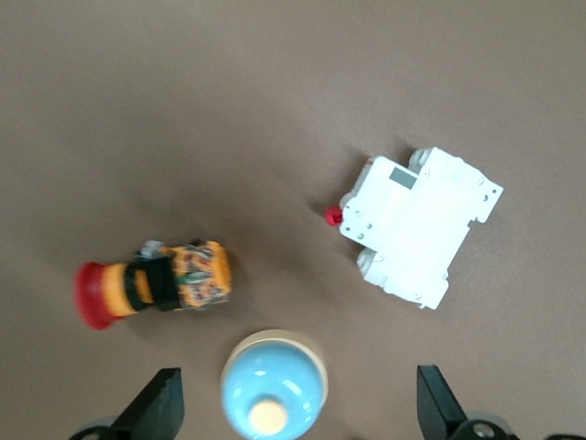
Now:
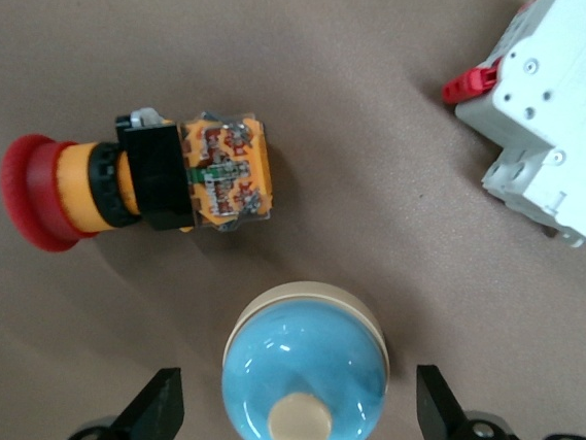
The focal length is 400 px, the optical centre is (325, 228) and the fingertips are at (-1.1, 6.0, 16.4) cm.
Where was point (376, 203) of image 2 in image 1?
[295, 280]
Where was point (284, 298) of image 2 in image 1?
[256, 342]
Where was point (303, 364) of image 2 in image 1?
[270, 381]
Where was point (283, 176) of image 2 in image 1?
[237, 268]
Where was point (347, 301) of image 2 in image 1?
[293, 340]
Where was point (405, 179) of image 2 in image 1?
[311, 264]
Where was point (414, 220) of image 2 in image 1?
[319, 287]
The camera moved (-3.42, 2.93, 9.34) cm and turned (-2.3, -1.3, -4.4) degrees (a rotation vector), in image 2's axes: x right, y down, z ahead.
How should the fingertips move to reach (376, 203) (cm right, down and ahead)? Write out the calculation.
Same point in image 1: (295, 280)
Lens distortion: small
With the camera's turn undone = (295, 280) rotated by (2.3, 1.3, 4.4) degrees = (301, 262)
Shift in x = 301 − 376 = -75 px
Pixels from centre = 301 − 325 = -24 px
Depth = (focal length × move right − pixels from centre × move ahead) ÷ shift = (400 × (-3.42) − (-24) × 9.34) ÷ (-75) = (-1368 − (-224.16)) ÷ (-75) = -1143.84 ÷ (-75) = 15.3 cm
Right of the camera = (x − centre x) × depth ÷ focal length = (376 − 325) × 15.3 ÷ 400 = 2.0 cm
Down from the camera = (y − centre y) × depth ÷ focal length = (203 − 228) × 15.3 ÷ 400 = -1.0 cm
Offset = (right, down, depth) − fingertips = (2.0, -1.0, 15.3) − (-1.1, 6.0, 16.4) = (3.1, -7.0, -1.1) cm
Between the fingers? no
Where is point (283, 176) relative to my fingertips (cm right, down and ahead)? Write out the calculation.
Same point in image 1: (237, 268)
Lens distortion: small
With the camera's turn undone = (237, 268) rotated by (2.3, 1.3, 4.4) degrees = (245, 245)
Shift in y = 245 − 176 = 69 px
Pixels from centre = 245 − 228 = 17 px
Depth = (focal length × move down − pixels from centre × move ahead) ÷ shift = (400 × 2.93 − 17 × 9.34) ÷ 69 = (1172 − 158.78) ÷ 69 = 1013.22 ÷ 69 = 14.7 cm
Right of the camera = (x − centre x) × depth ÷ focal length = (283 − 325) × 14.7 ÷ 400 = -1.5 cm
Down from the camera = (y − centre y) × depth ÷ focal length = (176 − 228) × 14.7 ÷ 400 = -1.9 cm
Offset = (right, down, depth) − fingertips = (-1.5, -1.9, 14.7) − (-1.1, 6.0, 16.4) = (-0.4, -7.9, -1.7) cm
Between the fingers? no
